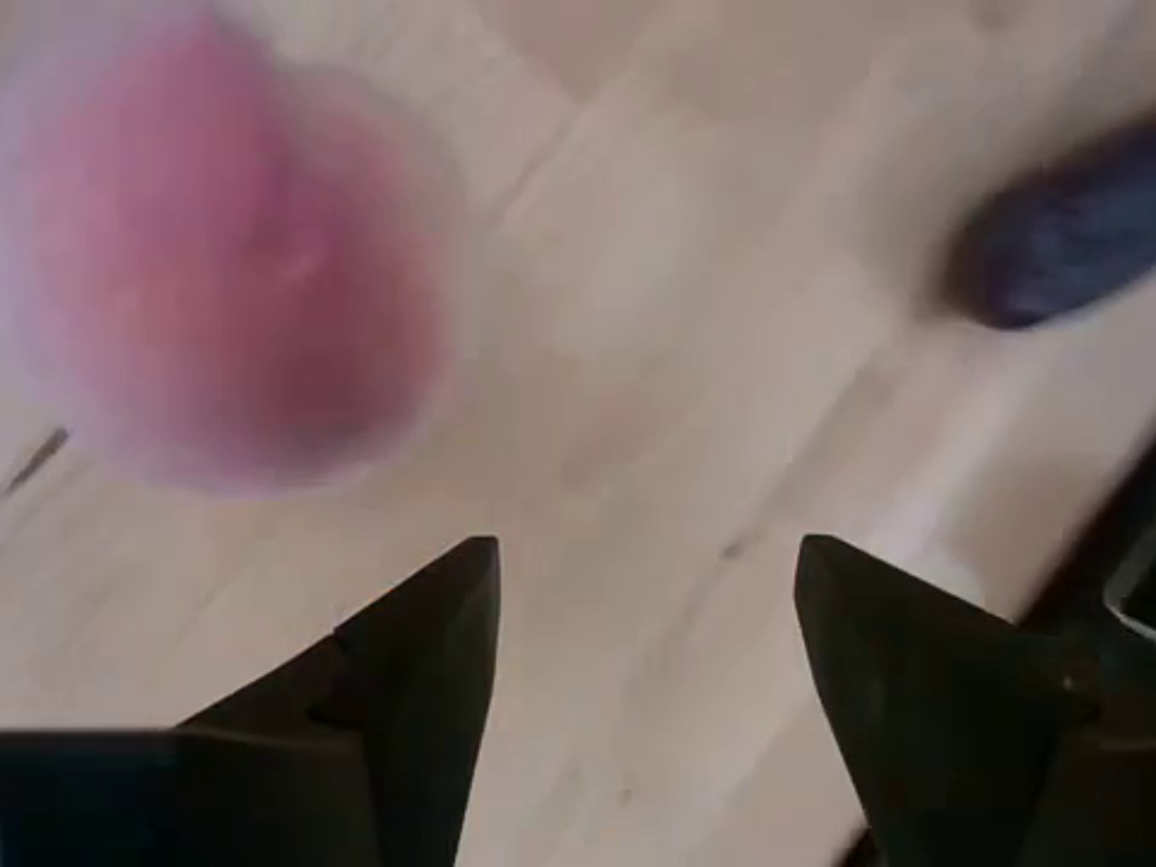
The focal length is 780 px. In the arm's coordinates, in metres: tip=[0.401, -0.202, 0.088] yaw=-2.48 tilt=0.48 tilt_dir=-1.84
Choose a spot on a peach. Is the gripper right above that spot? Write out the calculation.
Peach: at (215, 254)
Spot straight below the gripper: (481, 498)
Error right in the picture: about -0.056 m
Error up in the picture: about 0.054 m
Picture right, in the arm's axes = (cos(yaw), sin(yaw)) = (cos(-2.48), sin(-2.48)) = (-0.789, -0.614)
Picture up, in the arm's axes = (-sin(yaw), cos(yaw)) = (0.614, -0.789)
Move = error right * picture right + error up * picture up = -0.056 * (-0.789, -0.614) + 0.054 * (0.614, -0.789) = (0.077, -0.008) m
New position = tip + move = (0.401, -0.202) + (0.077, -0.008) = (0.478, -0.210) m
Distance to move = sqrt(0.077^2 + (-0.008)^2) = 0.077 m
Lined up (within 0.02 m)? 0.077 >= 0.02, so no
